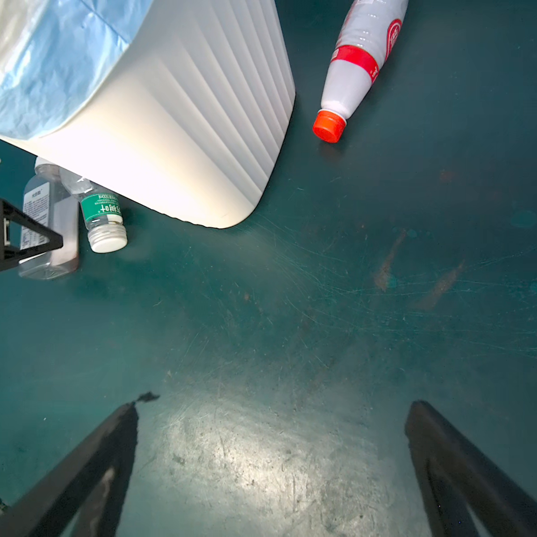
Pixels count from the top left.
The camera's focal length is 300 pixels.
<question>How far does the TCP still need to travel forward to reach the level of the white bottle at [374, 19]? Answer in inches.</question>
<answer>About 11.0 in.</answer>
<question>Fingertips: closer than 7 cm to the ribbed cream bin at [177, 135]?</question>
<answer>Nope.</answer>
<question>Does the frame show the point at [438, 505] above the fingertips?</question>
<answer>Nope.</answer>
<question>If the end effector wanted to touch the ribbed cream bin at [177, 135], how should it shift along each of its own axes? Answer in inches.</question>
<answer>Left by 2.1 in, up by 2.4 in and forward by 5.3 in.</answer>
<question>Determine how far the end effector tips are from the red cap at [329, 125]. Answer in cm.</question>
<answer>About 26.6 cm.</answer>
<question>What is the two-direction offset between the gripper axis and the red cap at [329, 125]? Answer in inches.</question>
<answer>Right by 2.5 in and up by 2.1 in.</answer>
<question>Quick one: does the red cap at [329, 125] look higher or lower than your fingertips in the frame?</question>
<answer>Higher.</answer>
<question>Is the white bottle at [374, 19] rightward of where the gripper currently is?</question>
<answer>Yep.</answer>
